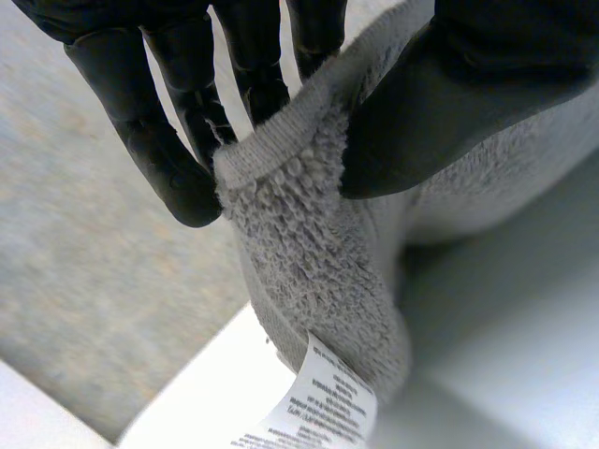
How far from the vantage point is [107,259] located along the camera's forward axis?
585 millimetres

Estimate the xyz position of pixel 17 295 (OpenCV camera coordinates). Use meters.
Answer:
(-0.425, 0.102, 0.547)

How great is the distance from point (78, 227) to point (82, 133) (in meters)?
0.15

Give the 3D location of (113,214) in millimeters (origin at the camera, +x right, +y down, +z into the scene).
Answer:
(-299, -21, 586)

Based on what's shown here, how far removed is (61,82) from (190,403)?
0.52 m

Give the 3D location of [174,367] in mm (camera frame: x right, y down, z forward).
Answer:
(-213, 237, 620)

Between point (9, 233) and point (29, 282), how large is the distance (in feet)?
0.26

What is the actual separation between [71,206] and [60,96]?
16.9 centimetres

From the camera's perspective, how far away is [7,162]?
540mm

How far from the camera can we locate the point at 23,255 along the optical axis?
548 mm

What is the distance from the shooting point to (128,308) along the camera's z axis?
0.60 meters

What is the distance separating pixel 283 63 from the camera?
66.8 centimetres

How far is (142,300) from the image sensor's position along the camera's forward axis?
0.60 metres

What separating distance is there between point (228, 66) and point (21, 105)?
1.059ft

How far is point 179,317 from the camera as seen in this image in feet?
2.04

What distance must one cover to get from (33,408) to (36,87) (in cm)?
46.9

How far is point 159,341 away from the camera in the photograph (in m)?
0.61

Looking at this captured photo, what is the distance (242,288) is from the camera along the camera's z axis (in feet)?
2.15
